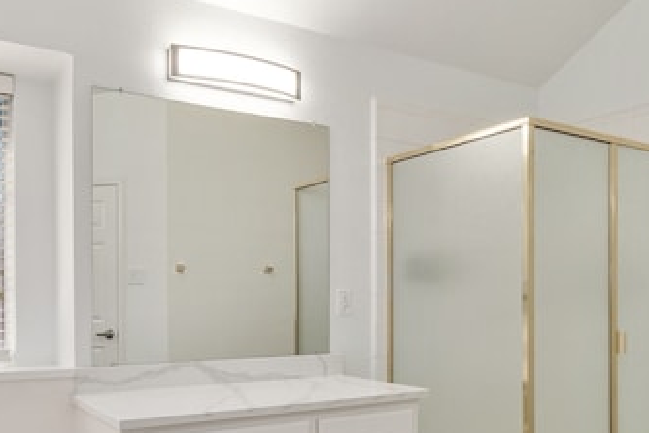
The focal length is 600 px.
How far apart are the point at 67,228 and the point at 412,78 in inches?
71.5

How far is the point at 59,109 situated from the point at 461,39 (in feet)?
6.23

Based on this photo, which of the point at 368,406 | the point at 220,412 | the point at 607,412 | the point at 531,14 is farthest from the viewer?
the point at 531,14

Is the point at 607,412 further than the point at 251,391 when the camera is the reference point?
Yes

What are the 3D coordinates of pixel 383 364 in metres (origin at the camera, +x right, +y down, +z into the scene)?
(0.27, 0.70, 2.79)

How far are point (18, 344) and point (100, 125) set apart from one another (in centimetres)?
88

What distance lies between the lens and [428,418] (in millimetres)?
2633

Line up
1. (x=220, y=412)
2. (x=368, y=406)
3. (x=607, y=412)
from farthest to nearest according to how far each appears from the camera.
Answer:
1. (x=607, y=412)
2. (x=368, y=406)
3. (x=220, y=412)

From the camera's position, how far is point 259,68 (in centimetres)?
248

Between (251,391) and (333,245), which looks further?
(333,245)

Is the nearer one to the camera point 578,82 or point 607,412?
point 607,412

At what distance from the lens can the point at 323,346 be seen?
2.58 m

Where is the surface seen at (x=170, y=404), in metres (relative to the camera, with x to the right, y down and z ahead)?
(-0.49, 0.60, 1.80)

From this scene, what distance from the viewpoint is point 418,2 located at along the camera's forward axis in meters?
2.80

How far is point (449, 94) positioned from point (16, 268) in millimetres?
2225

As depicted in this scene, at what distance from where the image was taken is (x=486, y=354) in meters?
2.43

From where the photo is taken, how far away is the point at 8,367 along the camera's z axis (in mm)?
2050

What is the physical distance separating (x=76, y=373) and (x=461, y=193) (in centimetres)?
168

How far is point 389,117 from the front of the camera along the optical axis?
2.94 metres

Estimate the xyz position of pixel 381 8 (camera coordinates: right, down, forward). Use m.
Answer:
(0.23, -0.88, 2.75)

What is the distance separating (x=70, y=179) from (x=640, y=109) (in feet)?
8.79

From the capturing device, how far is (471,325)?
2497 millimetres

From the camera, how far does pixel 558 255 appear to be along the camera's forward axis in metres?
2.43
